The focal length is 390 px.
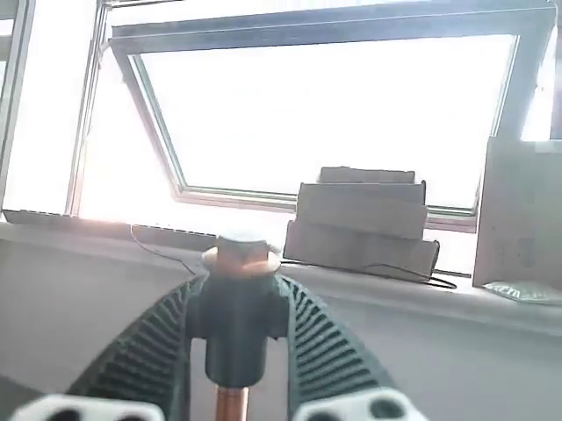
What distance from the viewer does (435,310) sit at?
44.0cm

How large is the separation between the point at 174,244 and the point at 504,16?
555 millimetres

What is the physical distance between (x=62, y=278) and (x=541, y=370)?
70.0 centimetres

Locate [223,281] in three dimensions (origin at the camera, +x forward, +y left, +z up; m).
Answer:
(0.117, 0.019, -0.021)

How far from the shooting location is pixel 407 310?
0.469 meters

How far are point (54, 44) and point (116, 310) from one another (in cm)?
54.3

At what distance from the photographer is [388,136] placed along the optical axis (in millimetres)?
707

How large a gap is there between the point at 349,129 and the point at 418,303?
1.255 ft

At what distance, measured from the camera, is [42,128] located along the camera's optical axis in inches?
31.45

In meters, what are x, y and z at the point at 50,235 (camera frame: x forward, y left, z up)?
(0.677, 0.404, -0.042)

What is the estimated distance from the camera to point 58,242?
0.670 m

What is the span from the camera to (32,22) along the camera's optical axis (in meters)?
0.733

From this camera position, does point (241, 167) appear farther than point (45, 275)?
Yes

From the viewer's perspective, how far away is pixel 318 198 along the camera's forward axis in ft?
1.608

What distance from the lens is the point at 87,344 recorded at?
650 mm

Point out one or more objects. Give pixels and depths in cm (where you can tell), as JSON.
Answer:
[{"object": "black-sleeved copper bolt", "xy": [235, 327], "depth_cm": 11.7}, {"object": "large tilted window", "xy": [334, 115]}]

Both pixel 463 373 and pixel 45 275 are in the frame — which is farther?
pixel 45 275

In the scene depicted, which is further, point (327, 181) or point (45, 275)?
point (45, 275)
